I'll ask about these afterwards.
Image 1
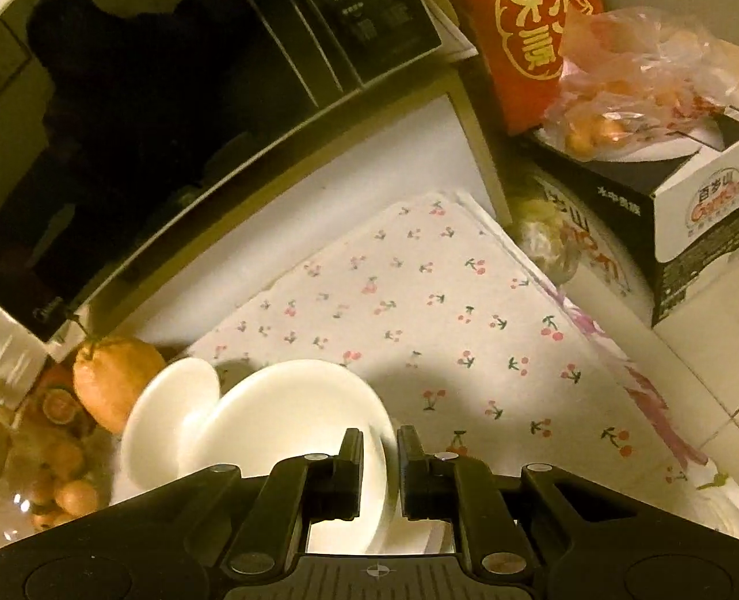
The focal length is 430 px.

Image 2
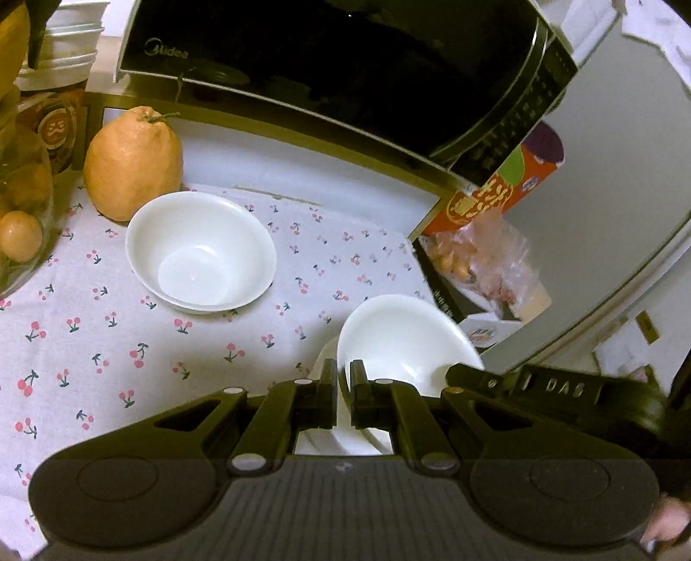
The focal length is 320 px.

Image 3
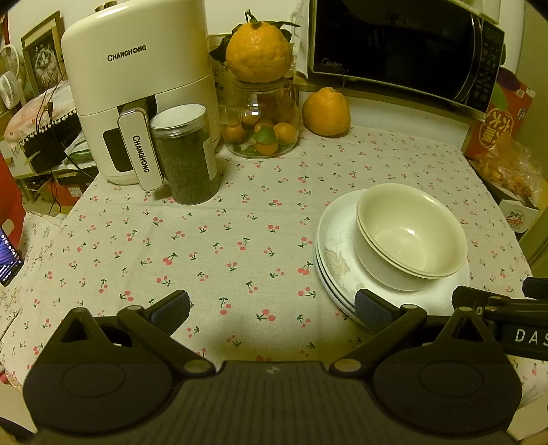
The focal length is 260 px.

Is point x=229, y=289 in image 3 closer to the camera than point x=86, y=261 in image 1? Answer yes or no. Yes
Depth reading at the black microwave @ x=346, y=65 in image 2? Approximately 22.1 cm
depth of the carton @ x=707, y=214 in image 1 Approximately 38.7 cm
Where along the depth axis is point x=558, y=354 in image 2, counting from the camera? Approximately 62.1 cm
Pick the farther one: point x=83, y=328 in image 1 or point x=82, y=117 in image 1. Point x=83, y=328 in image 1
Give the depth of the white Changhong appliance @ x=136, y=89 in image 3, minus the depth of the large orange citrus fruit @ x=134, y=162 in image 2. 6.8 cm
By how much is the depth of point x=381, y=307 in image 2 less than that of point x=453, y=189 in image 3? 16.8 cm
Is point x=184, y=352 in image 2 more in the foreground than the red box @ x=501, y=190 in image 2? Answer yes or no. Yes
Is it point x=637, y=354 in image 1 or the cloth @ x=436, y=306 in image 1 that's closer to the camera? The cloth @ x=436, y=306 in image 1
